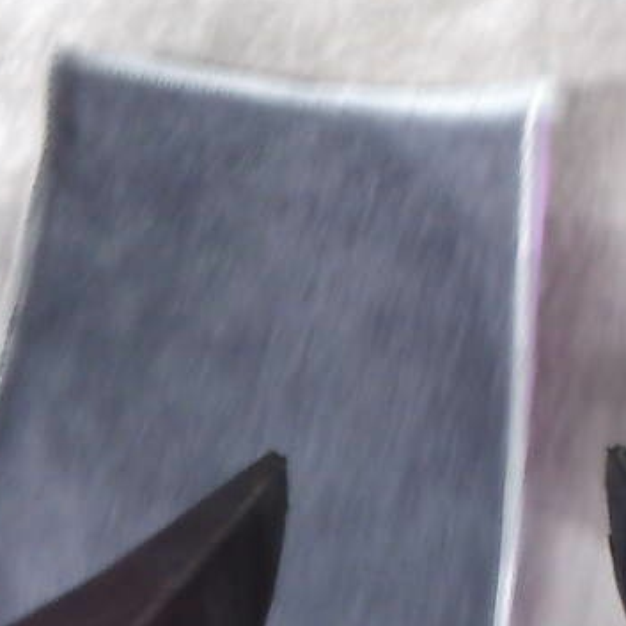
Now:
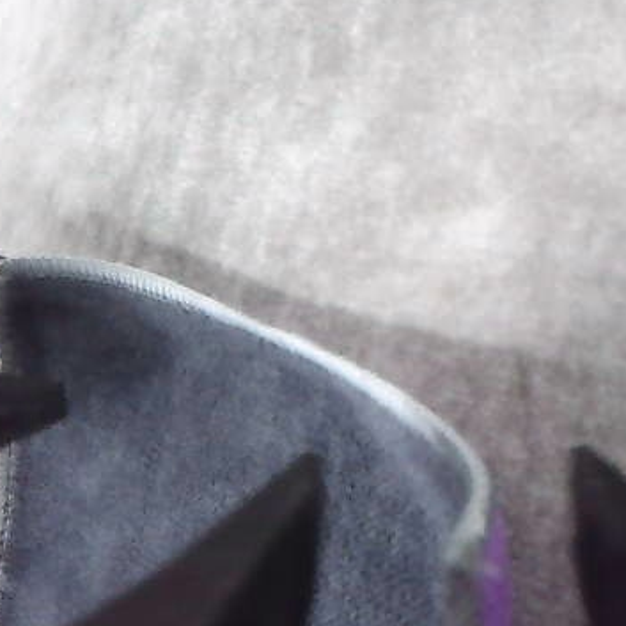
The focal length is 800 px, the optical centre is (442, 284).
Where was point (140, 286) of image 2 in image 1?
[182, 79]
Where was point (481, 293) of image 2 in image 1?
[493, 55]
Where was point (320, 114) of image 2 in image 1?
out of view
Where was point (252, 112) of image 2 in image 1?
out of view
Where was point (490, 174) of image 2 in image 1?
out of view
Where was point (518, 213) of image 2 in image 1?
out of view
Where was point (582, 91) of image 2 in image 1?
out of view
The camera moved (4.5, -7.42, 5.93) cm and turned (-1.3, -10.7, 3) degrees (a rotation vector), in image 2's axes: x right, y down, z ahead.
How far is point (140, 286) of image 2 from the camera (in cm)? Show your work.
Match in image 1: (182, 79)
Lens distortion: small
With the camera's turn undone = (182, 79) rotated by (1.3, 10.7, -3) degrees = (328, 78)
Disparity in y = 78 - 286 = -208 px
Pixels from centre = 78 - 284 = -206 px
Depth = (focal length * move down - pixels from centre * move ahead) / disparity = (800 * (-7.42) - (-206) * 5.93) / (-208) = (-5936 - (-1221.58)) / (-208) = -4714.42 / (-208) = 22.7 cm
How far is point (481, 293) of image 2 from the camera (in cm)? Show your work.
Match in image 1: (493, 55)
Lens distortion: small
With the camera's turn undone = (493, 55) rotated by (1.3, 10.7, -3) degrees = (634, 22)
Disparity in y = 22 - 293 = -271 px
Pixels from centre = 22 - 284 = -262 px
Depth = (focal length * move down - pixels from centre * move ahead) / disparity = (800 * (-7.42) - (-262) * 5.93) / (-271) = (-5936 - (-1553.66)) / (-271) = -4382.34 / (-271) = 16.2 cm
